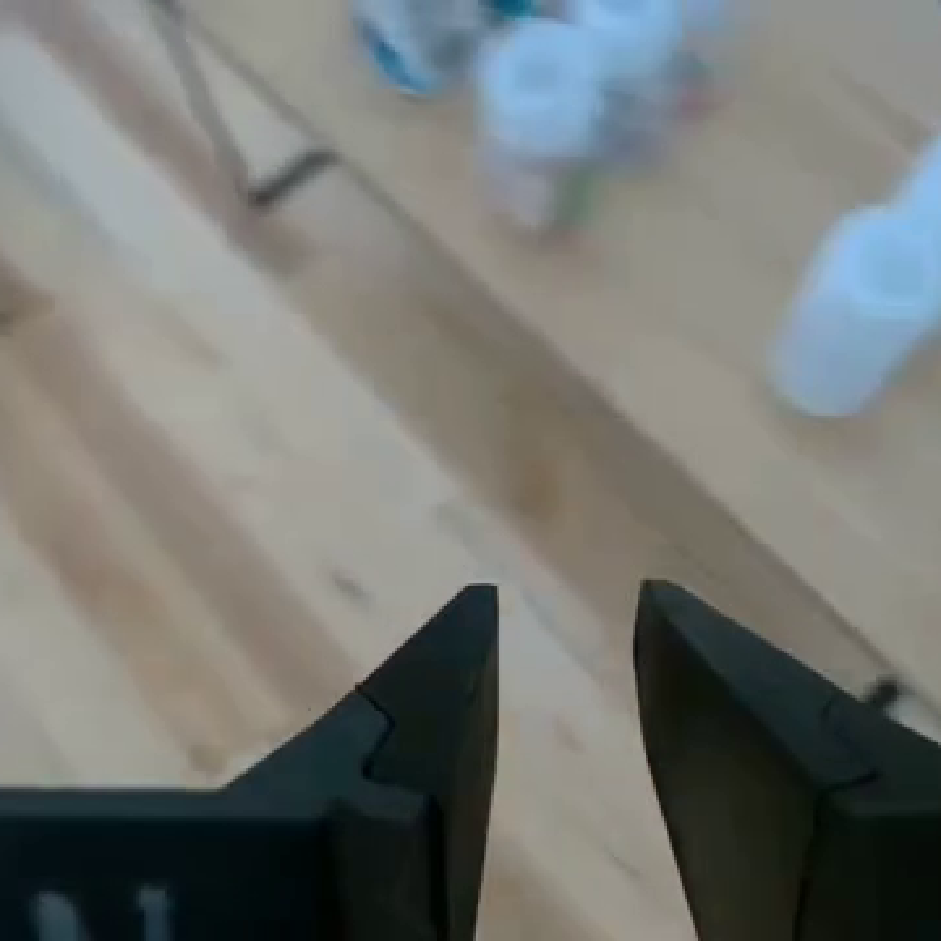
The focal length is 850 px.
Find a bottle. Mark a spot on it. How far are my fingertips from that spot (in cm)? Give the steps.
Where the fingertips would meet: pixel (568, 620), depth ≈ 10.9 cm
Bottle: pixel (539, 64), depth ≈ 23.1 cm
Ahead = object depth - fingertip depth = 23.1 - 10.9 = 12.2 cm
Right of the fingertips ≈ 0.4 cm
Down from the fingertips ≈ -13.1 cm
Straight-line distance = sqrt(ahead^2 + right^2 + down^2) = sqrt(12.2^2 + 0.4^2 + (-13.1)^2) = 17.9 cm
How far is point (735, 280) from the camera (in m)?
0.268
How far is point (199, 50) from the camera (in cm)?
50.6
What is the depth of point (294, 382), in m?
0.431
